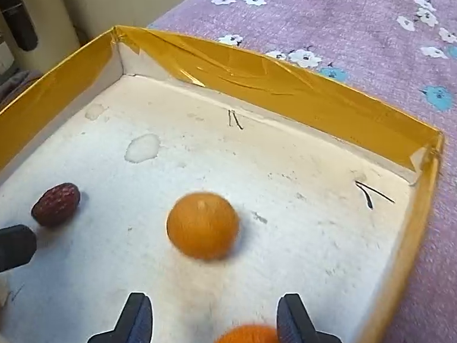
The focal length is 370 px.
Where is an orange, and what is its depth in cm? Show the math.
Pixel: (203, 226)
Edge pixels: (166, 220), (239, 231)
Span in the image = √((239 - 166)² + (231 - 220)²) = 74 px
Actual span ≈ 3.3 cm
Distance from the camera = focal length × actual span / span in the image = 370 × 3.3 / 74 = 16.5 cm
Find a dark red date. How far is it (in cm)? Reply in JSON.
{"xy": [55, 203], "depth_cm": 18.5}
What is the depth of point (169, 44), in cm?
22.4
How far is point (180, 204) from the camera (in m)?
0.165
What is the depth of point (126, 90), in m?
0.252
